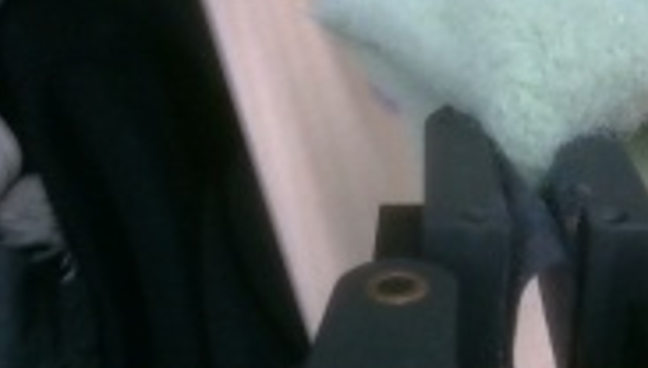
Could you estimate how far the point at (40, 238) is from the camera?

Maybe 10.8 inches.

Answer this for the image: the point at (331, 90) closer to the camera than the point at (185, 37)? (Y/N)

Y

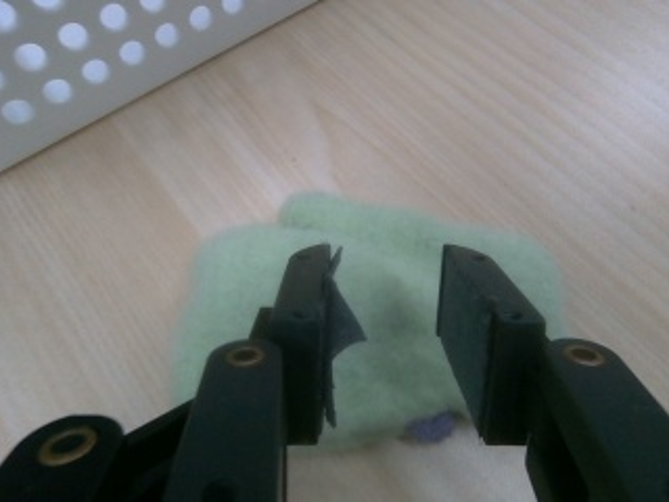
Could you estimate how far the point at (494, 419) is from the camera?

Maybe 3.0 inches.

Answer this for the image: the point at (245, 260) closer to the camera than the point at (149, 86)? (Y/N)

Y

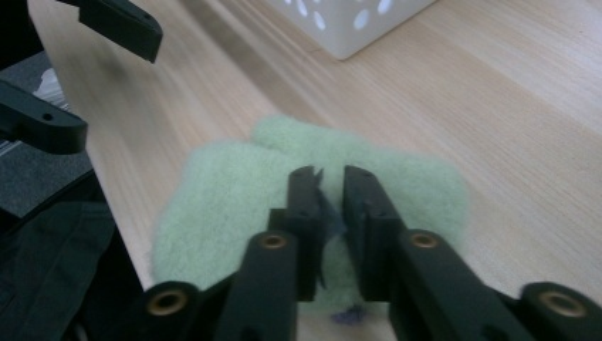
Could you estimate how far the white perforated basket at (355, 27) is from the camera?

Maybe 6.0 inches.

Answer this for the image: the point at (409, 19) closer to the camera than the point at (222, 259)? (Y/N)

N

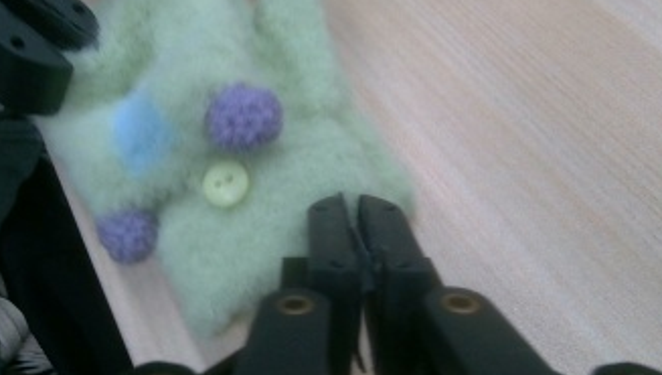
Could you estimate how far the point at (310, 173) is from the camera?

Maybe 3.9 inches.

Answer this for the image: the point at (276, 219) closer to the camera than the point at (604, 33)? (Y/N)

Y

